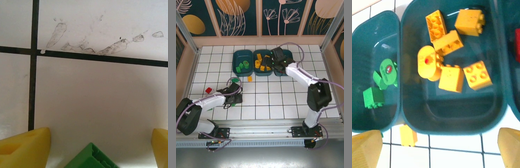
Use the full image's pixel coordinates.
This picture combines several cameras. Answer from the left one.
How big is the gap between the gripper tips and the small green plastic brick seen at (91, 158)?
~16 mm.
